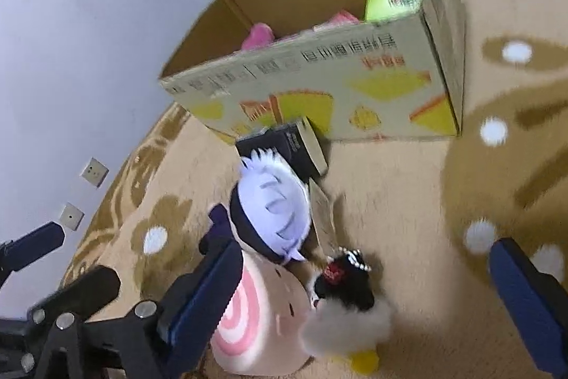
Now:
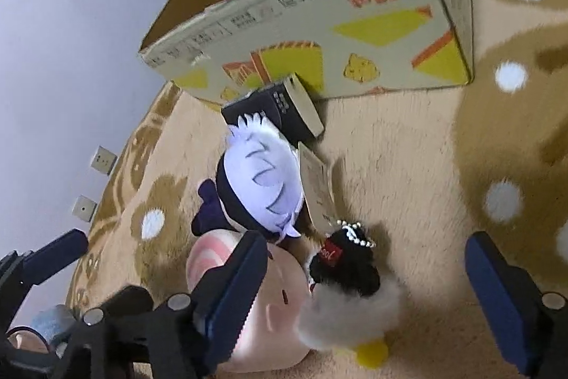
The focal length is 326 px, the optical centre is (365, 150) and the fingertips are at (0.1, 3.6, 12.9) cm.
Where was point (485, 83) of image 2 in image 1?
[471, 136]
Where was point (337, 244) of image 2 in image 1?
[340, 267]
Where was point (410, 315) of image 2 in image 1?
[399, 330]
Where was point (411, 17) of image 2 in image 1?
[413, 80]
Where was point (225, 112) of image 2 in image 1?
[239, 145]
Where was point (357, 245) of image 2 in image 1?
[357, 268]
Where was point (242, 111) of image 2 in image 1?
[255, 145]
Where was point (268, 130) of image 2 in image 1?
[280, 165]
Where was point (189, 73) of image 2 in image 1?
[206, 104]
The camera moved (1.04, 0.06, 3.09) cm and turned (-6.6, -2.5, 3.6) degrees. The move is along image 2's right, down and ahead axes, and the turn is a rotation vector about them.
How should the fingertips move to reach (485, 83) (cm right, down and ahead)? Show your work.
Match in image 1: (471, 136)
Lens distortion: small
Corrected for the turn = (471, 136) rotated by (6.6, 2.5, -3.6) degrees = (486, 90)
Shift in y = 90 − 83 = 7 px, too small to triangulate
Estimated depth ≈ 18.6 cm
Right of the camera ≈ 7.3 cm
Down from the camera ≈ -4.1 cm
From the fingertips = (right, down, depth) − fingertips = (7.3, -4.1, 18.6) − (0.1, 3.6, 12.9) = (7.2, -7.7, 5.7) cm
Is that point where the fingertips would close? no
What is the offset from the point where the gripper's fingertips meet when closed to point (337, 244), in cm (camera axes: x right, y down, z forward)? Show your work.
Match in image 1: (340, 267)
Lens distortion: small
Corrected for the turn = (340, 267) rotated by (6.6, 2.5, -3.6) degrees = (361, 227)
Shift in x = 361 − 337 = 24 px
Pixels from centre = 361 − 365 = -4 px
Depth = (focal length × move right − pixels from centre × move ahead) ÷ shift = (326 × 1.04 − (-4) × 3.09) ÷ 24 = (339.04 − (-12.36)) ÷ 24 = 351.4 ÷ 24 = 14.6 cm
Right of the camera ≈ -1.3 cm
Down from the camera ≈ 4.4 cm
From the fingertips = (right, down, depth) − fingertips = (-1.3, 4.4, 14.6) − (0.1, 3.6, 12.9) = (-1.4, 0.8, 1.7) cm
Is that point where the fingertips would close? maybe
